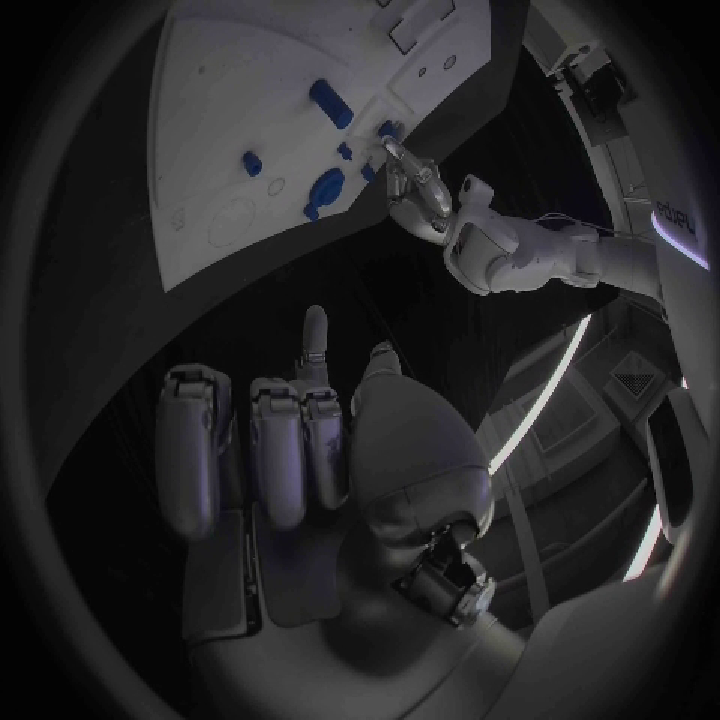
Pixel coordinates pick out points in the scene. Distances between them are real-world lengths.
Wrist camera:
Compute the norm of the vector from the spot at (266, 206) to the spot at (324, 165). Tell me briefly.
The distance is about 9.1 centimetres.

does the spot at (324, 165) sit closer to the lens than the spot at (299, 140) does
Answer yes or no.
no

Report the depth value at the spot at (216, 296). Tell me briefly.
28.8 centimetres.

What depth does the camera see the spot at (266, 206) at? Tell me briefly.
The camera is 21.1 centimetres from the spot at (266, 206).

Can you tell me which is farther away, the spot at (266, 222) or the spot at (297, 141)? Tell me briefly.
The spot at (266, 222) is further away.

